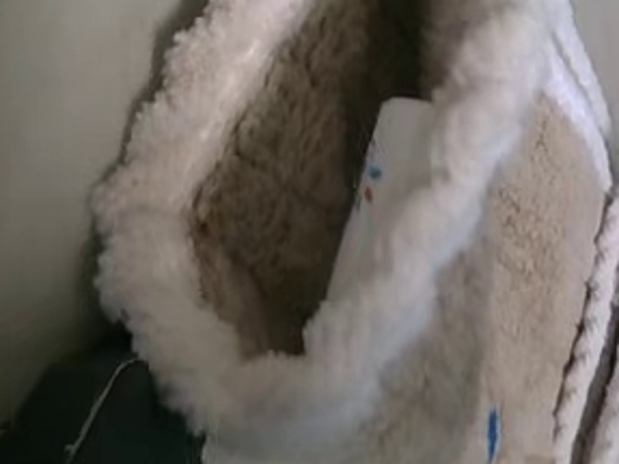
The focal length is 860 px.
which of pixel x=315, y=367 and pixel x=615, y=408 does the camera see from farther away
A: pixel x=615, y=408 B: pixel x=315, y=367
A
pixel x=574, y=201 further than 500 millimeters from cam
A: Yes B: No
B
How much farther into the scene does pixel x=341, y=70 lie than pixel x=356, y=331?
A: 10 millimeters B: 21 millimeters C: 42 millimeters D: 86 millimeters
B
how far between pixel x=356, y=331 and pixel x=341, y=70
A: 34 millimeters B: 63 millimeters
A
How far is pixel x=315, y=367 located from pixel x=350, y=236?
A: 26 millimeters B: 14 millimeters
B
What is the distance between the camera and pixel x=268, y=402?
A: 77 millimeters B: 26 millimeters C: 44 millimeters D: 15 millimeters
A
